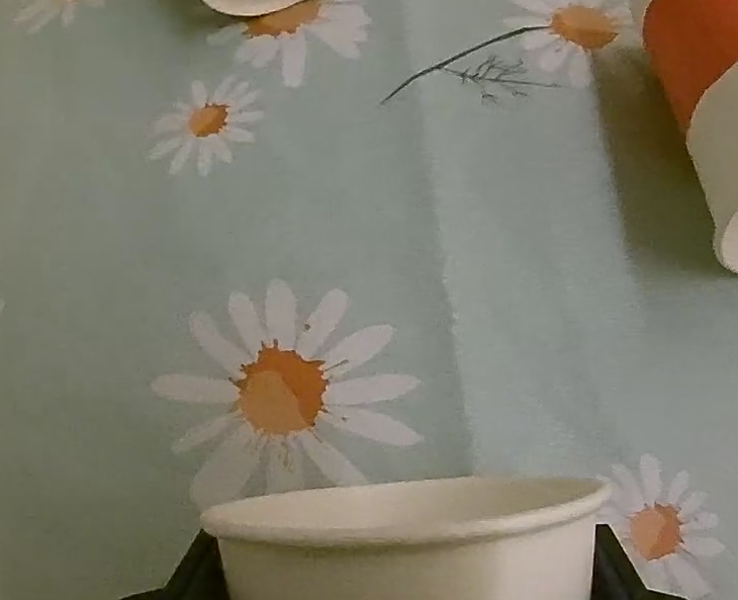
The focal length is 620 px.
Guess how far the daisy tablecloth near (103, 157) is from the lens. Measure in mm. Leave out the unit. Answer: 189
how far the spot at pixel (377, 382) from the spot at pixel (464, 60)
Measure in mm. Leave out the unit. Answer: 108
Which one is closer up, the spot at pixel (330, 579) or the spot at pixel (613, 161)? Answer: spot at pixel (330, 579)
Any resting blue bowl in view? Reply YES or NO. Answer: NO
